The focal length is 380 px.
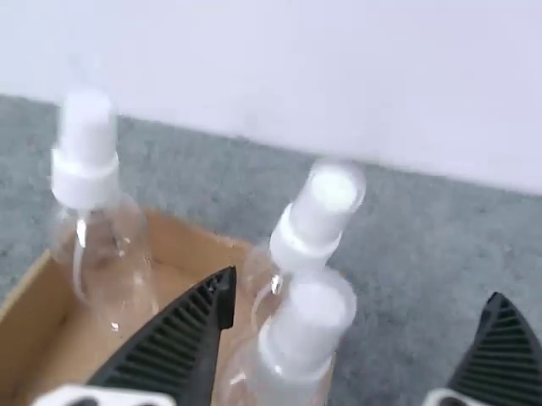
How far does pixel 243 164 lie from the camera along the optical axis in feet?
1.489

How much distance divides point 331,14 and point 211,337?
1.230 ft

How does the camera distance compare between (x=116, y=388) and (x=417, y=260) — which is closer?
(x=116, y=388)

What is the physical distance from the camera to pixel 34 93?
46.1 centimetres

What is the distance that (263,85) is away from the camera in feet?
1.483

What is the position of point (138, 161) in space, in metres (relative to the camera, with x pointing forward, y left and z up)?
(0.430, 0.157, 0.047)

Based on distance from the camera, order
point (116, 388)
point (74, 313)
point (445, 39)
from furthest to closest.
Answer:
1. point (445, 39)
2. point (74, 313)
3. point (116, 388)

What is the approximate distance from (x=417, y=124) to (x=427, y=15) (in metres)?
0.128

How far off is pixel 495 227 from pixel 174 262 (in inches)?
13.43

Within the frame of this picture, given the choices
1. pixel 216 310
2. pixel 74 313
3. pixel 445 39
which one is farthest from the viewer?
pixel 445 39

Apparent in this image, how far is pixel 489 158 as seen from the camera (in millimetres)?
480

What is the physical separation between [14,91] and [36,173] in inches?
5.69

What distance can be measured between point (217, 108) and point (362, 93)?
6.96 inches

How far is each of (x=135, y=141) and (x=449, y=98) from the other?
14.52 inches

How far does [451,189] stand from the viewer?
1.469 feet

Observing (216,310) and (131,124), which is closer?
(216,310)

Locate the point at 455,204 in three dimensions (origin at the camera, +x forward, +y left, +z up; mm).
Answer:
(434, -201, -1)

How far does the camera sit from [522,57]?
0.407 meters

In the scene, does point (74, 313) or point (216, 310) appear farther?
point (74, 313)

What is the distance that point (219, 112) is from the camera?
0.478m

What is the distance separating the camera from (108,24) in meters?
0.408

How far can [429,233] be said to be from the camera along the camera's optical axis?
40.1cm

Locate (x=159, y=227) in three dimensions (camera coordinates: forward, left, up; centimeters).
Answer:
(29.6, 9.1, -1.9)
